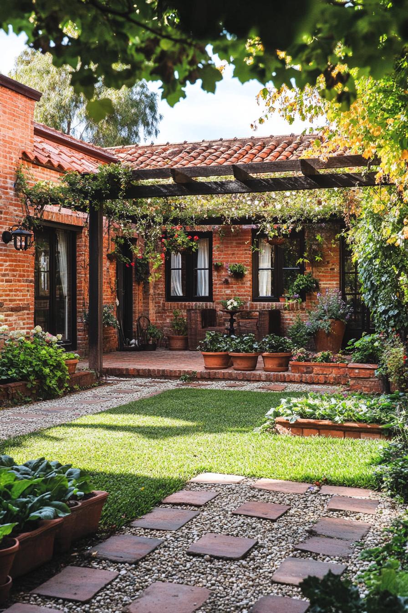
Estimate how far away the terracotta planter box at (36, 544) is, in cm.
258.4
